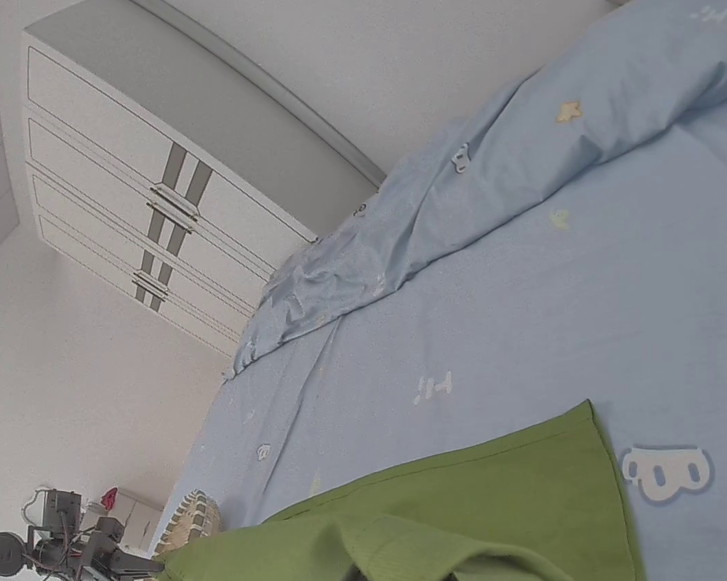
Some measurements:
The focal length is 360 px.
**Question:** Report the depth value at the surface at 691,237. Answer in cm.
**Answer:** 21.4 centimetres.

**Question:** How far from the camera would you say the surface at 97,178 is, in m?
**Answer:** 1.460 metres.

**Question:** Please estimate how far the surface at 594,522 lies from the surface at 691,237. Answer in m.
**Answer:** 0.225 metres.

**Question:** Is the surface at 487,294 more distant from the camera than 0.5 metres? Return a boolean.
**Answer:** False

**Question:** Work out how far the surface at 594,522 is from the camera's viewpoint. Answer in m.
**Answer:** 0.145 metres.

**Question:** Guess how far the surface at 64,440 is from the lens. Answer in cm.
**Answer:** 235.3 centimetres.

